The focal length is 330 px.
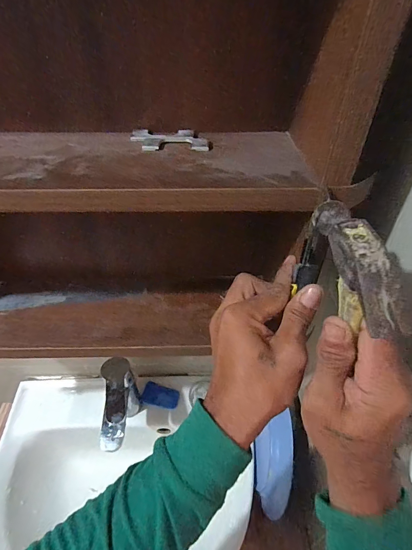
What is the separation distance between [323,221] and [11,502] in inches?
27.56

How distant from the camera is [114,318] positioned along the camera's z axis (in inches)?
17.03

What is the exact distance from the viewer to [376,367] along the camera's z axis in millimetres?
228

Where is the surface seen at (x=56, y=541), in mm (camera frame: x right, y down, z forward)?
(-113, 200, 247)

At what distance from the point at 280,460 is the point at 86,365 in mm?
428

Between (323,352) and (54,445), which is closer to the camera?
(323,352)

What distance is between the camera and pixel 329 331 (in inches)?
9.76

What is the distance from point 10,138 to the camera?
13.02 inches

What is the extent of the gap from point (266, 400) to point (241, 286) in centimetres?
10.5

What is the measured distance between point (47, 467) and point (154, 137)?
64.0cm

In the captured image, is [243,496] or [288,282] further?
[243,496]

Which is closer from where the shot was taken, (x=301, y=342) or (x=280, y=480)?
(x=301, y=342)

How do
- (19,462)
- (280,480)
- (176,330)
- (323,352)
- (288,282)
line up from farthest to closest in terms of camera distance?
1. (19,462)
2. (280,480)
3. (176,330)
4. (288,282)
5. (323,352)

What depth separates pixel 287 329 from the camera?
27.9 cm

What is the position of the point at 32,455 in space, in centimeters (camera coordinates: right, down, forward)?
(-32.9, 34.0, 62.1)

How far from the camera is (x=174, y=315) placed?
0.43 m

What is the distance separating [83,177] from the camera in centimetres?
26.6

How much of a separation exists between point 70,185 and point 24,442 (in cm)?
58.0

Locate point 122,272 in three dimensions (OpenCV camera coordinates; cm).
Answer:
(-12.0, -0.3, 47.3)

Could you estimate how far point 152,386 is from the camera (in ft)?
2.23

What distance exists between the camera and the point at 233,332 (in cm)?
27.3

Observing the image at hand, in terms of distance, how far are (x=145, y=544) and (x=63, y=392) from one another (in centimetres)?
51.6

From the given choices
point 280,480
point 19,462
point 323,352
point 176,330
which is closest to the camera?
point 323,352
